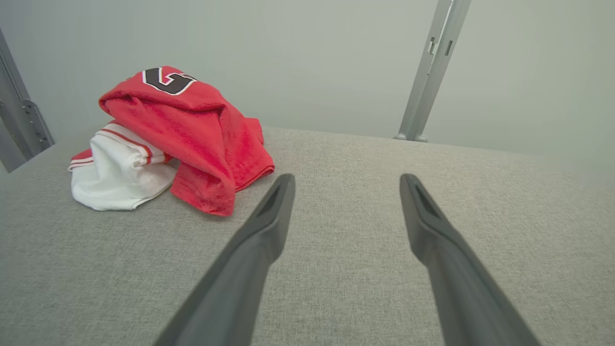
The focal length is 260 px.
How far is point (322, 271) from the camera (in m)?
0.213
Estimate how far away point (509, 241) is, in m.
0.269
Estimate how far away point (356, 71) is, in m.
0.657
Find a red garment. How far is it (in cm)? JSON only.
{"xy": [163, 104], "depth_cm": 25.5}
